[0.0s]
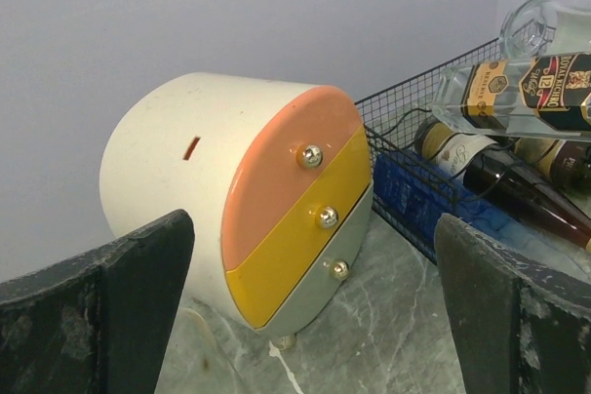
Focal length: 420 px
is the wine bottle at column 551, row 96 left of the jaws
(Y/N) N
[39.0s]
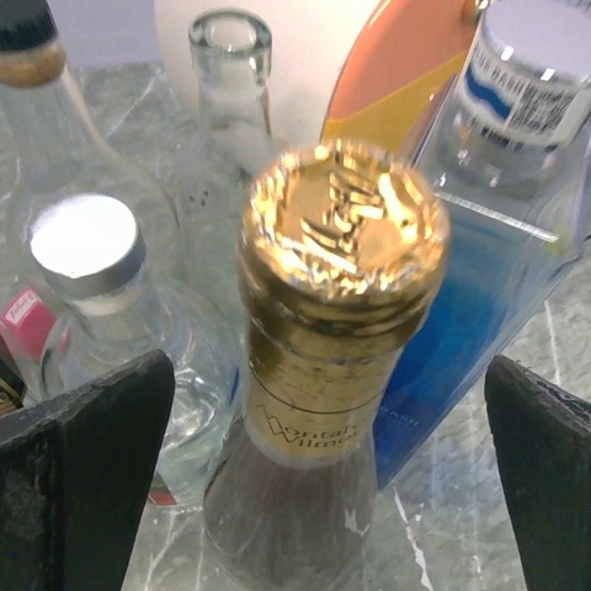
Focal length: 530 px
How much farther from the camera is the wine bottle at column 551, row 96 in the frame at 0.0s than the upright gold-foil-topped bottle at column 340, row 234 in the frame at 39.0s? 276 mm
